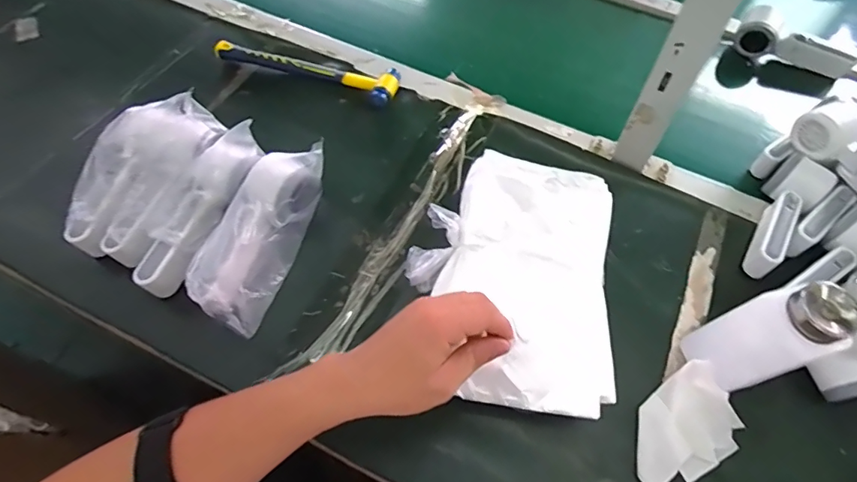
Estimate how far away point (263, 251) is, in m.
0.442
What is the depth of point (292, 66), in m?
0.611
